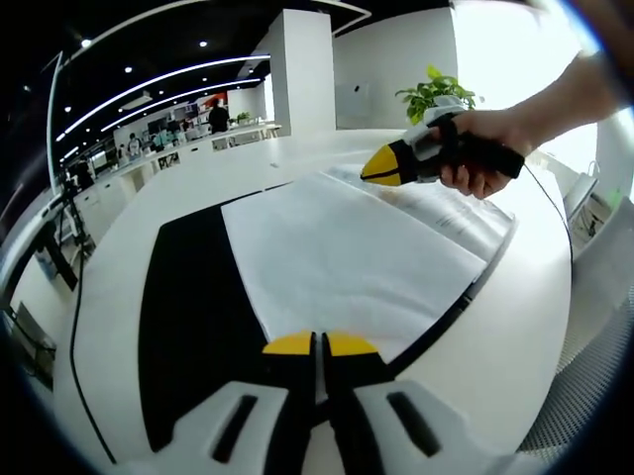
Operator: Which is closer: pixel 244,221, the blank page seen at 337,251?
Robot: blank page seen at 337,251
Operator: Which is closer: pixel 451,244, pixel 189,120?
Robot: pixel 451,244
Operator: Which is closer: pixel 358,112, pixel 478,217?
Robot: pixel 478,217
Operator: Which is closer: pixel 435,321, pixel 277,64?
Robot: pixel 435,321
